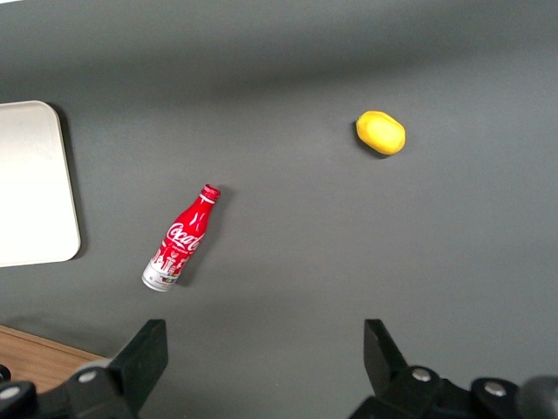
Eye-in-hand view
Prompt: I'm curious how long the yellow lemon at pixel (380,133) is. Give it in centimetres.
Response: about 8 centimetres

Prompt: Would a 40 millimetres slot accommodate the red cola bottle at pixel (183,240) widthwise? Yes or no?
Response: no

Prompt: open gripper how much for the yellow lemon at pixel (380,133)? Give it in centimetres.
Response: about 6 centimetres

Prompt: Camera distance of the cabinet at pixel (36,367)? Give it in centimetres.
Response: about 54 centimetres

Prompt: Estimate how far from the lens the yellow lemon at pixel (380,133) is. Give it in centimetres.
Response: about 51 centimetres

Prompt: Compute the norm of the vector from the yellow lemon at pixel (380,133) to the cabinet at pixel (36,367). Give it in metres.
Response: about 0.66 metres

